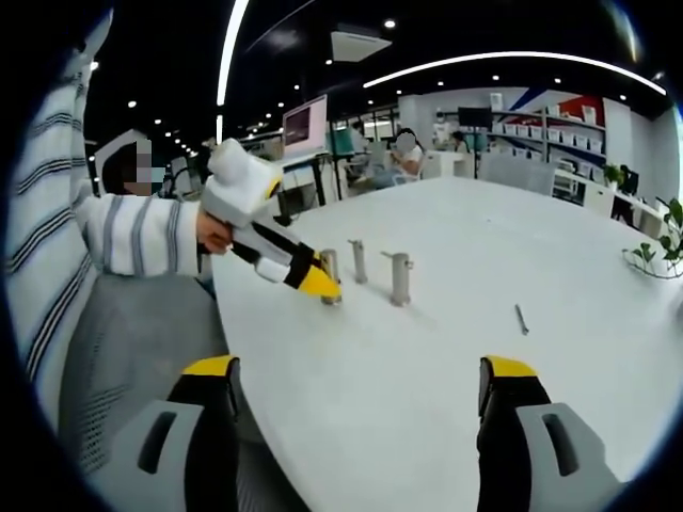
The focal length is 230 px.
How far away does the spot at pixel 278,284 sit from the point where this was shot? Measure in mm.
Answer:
346 millimetres
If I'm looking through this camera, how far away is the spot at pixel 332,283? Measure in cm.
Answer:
24.4 centimetres
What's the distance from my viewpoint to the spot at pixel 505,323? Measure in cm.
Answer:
21.0 centimetres
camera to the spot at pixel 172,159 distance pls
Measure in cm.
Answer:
371.0 centimetres
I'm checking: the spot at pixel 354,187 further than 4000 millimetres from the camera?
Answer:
No
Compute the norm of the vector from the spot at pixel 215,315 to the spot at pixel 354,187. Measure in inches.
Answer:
92.4 inches
